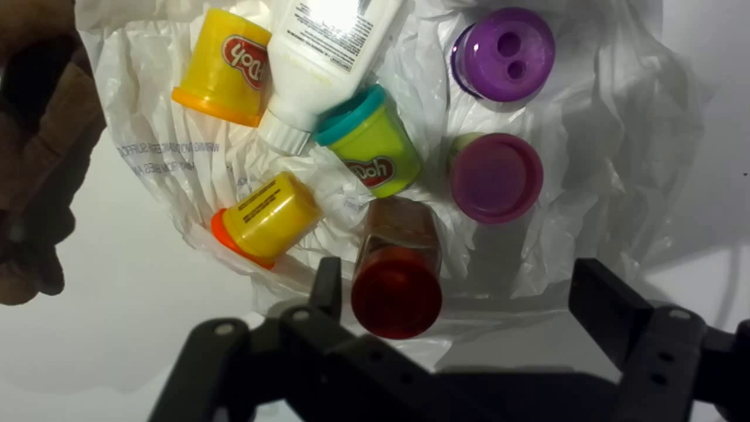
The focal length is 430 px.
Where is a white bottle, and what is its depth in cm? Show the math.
Location: (320, 70)
Edges: (269, 40), (360, 85)
Span in pixels = sqrt((360 - 269)^2 + (85 - 40)^2) = 102 px
Actual span ≈ 5.6 cm
Depth = focal length * actual span / span in pixels = 430 * 5.6 / 102 = 23.6 cm
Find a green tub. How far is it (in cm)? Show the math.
Location: (384, 150)
Edges: (342, 103), (399, 192)
Span in pixels = sqrt((399 - 342)^2 + (192 - 103)^2) = 106 px
Actual span ≈ 6.3 cm
Depth = focal length * actual span / span in pixels = 430 * 6.3 / 106 = 25.6 cm
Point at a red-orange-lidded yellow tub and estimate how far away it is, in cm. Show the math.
Location: (279, 214)
Edges: (233, 250), (302, 183)
Span in pixels = sqrt((302 - 233)^2 + (250 - 183)^2) = 96 px
Actual span ≈ 6.0 cm
Depth = focal length * actual span / span in pixels = 430 * 6.0 / 96 = 26.9 cm
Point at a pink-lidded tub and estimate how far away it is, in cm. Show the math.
Location: (495, 179)
Edges: (450, 178), (543, 178)
Span in pixels = 543 - 450 = 93 px
Actual span ≈ 5.3 cm
Depth = focal length * actual span / span in pixels = 430 * 5.3 / 93 = 24.5 cm
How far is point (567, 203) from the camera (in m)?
0.27
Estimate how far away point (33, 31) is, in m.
0.23
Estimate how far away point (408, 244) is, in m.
0.22
